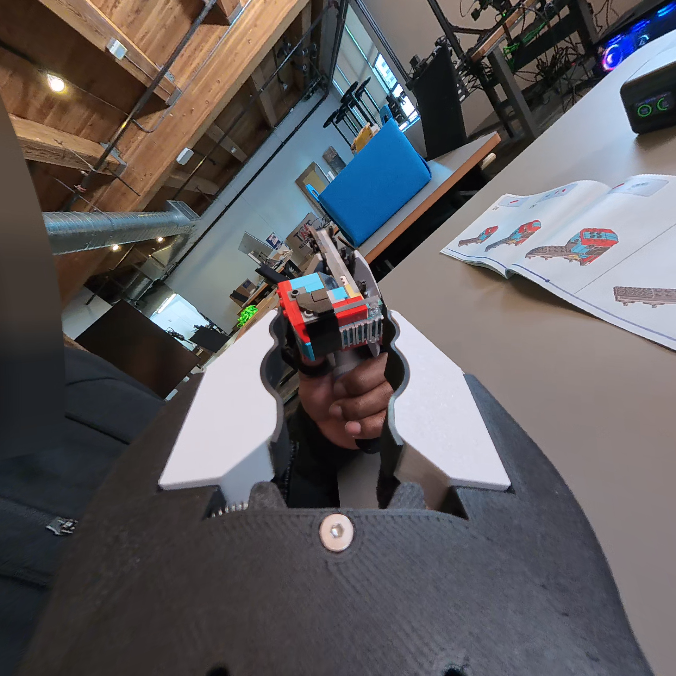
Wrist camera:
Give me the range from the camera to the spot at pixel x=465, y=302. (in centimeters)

It's about 34.8 cm away.

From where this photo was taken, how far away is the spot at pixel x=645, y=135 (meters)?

Approximately 0.320 m.

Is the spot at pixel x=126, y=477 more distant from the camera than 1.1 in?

Yep

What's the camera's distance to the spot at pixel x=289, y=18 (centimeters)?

Approximately 361.2 cm.

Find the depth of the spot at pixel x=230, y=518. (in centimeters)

That's 5.2 cm.

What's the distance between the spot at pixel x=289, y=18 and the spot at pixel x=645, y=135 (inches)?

approx 202.7 in

